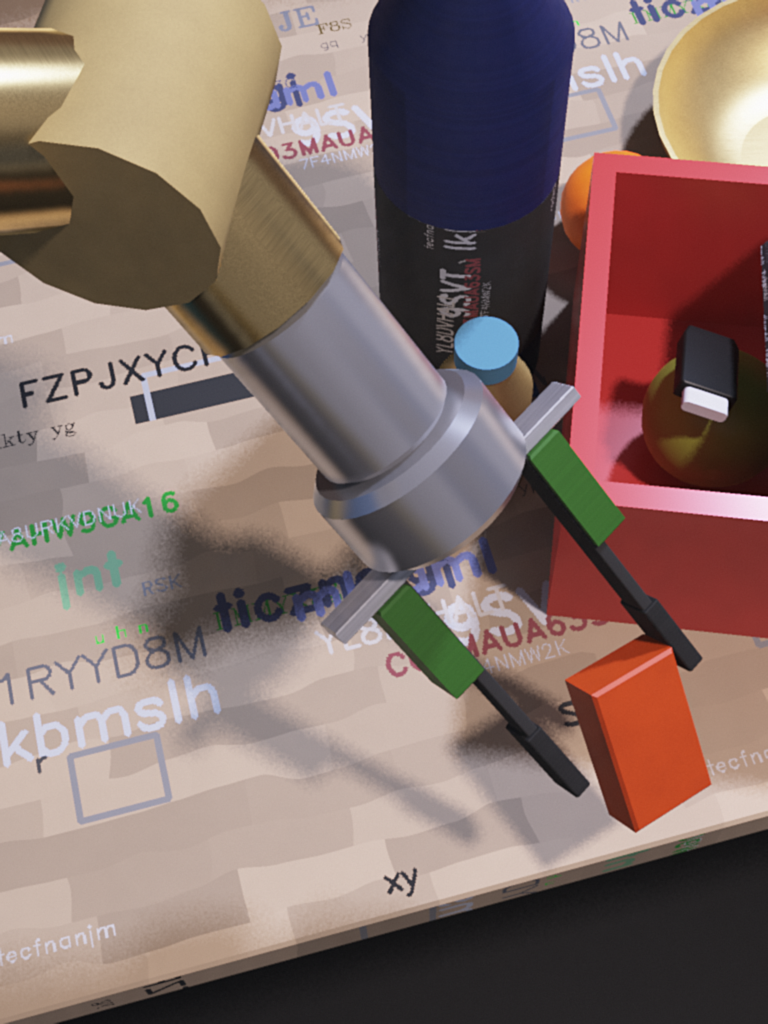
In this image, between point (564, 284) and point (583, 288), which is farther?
point (564, 284)

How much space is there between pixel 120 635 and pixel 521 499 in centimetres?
22.0

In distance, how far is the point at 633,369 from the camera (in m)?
0.820

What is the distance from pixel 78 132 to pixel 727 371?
0.394m

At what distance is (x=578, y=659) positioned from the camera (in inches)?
29.20

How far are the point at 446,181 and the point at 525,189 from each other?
0.126 feet

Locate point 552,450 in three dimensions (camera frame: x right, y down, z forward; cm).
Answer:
(6.1, -2.2, 54.2)

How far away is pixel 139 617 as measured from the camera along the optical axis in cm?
75.9

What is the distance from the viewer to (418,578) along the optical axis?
0.765m

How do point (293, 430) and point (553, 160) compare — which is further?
point (553, 160)

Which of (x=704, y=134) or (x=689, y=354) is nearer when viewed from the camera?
(x=689, y=354)

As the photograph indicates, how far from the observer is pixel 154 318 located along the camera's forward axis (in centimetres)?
84.8

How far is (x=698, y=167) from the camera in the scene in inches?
28.97

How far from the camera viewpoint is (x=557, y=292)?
2.788 ft

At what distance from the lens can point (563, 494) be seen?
54.8 centimetres

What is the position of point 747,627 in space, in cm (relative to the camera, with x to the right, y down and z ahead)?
(18.0, 5.7, 73.6)

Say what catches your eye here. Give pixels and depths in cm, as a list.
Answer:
- plug (706,373): 70.9 cm

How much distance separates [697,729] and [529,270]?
23.8 cm
